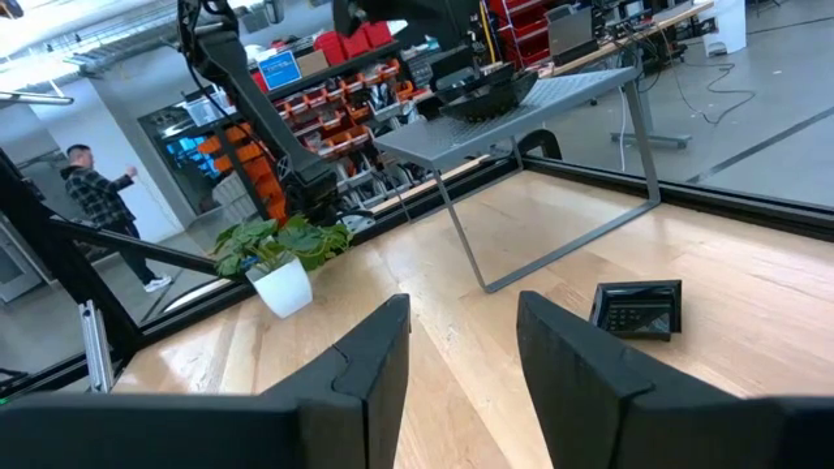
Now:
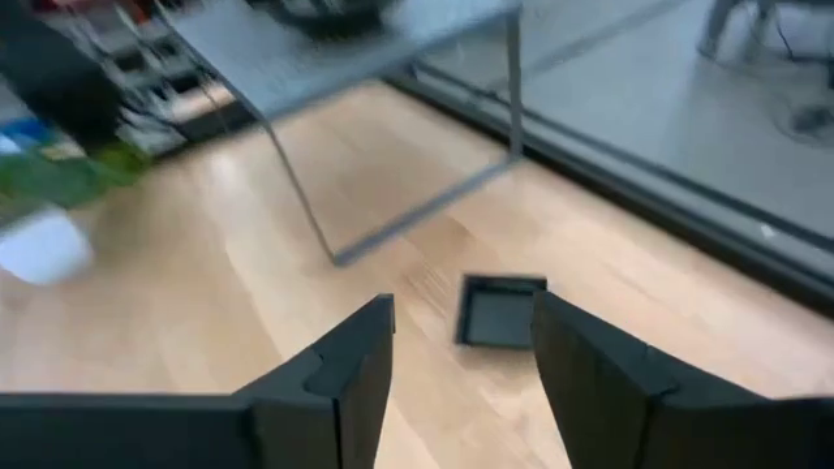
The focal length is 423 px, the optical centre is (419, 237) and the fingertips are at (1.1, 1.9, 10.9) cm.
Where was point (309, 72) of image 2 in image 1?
[466, 138]
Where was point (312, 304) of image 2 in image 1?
[466, 318]
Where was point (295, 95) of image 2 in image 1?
[455, 149]
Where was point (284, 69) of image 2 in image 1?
[450, 142]
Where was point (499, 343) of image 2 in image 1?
[635, 334]
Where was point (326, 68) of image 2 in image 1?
[478, 133]
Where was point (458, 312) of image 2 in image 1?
[592, 313]
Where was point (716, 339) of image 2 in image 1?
out of view
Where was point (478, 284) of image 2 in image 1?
[614, 293]
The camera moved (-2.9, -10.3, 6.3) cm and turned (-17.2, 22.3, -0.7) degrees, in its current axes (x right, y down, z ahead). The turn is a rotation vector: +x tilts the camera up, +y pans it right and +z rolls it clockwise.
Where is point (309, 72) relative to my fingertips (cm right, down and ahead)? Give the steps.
Same point in image 1: (466, 138)
Lens distortion: small
Without the rotation = (466, 138) rotated by (17.2, -22.3, 0.7) degrees = (294, -20)
Shift in y = -20 - 72 = -92 px
Pixels from centre = -20 - 237 = -257 px
Depth = (focal length * move down - pixels from centre * move ahead) / shift = (423 * (-10.3) - (-257) * 6.3) / (-92) = (-4356.9 - (-1619.1)) / (-92) = -2737.8 / (-92) = 29.8 cm
Right of the camera = (x - centre x) * depth / focal length = (309 - 419) * 29.8 / 423 = -7.7 cm
Down from the camera = (y - centre y) * depth / focal length = (72 - 237) * 29.8 / 423 = -11.6 cm
Offset = (right, down, depth) - fingertips = (-7.7, -11.6, 29.8) - (1.1, 1.9, 10.9) = (-8.8, -13.5, 18.9) cm
Between the fingers? no
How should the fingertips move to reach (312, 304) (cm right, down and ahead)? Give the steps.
Same point in image 1: (466, 318)
Lens distortion: small
Without the rotation = (466, 318) rotated by (17.2, -22.3, 0.7) degrees = (297, 188)
Shift in y = 188 - 304 = -116 px
Pixels from centre = 188 - 237 = -49 px
Depth = (focal length * move down - pixels from centre * move ahead) / shift = (423 * (-10.3) - (-49) * 6.3) / (-116) = (-4356.9 - (-308.7)) / (-116) = -4048.2 / (-116) = 34.9 cm
Right of the camera = (x - centre x) * depth / focal length = (312 - 419) * 34.9 / 423 = -8.8 cm
Down from the camera = (y - centre y) * depth / focal length = (304 - 237) * 34.9 / 423 = 5.5 cm
Offset = (right, down, depth) - fingertips = (-8.8, 5.5, 34.9) - (1.1, 1.9, 10.9) = (-9.9, 3.6, 24.0) cm
Between the fingers? no
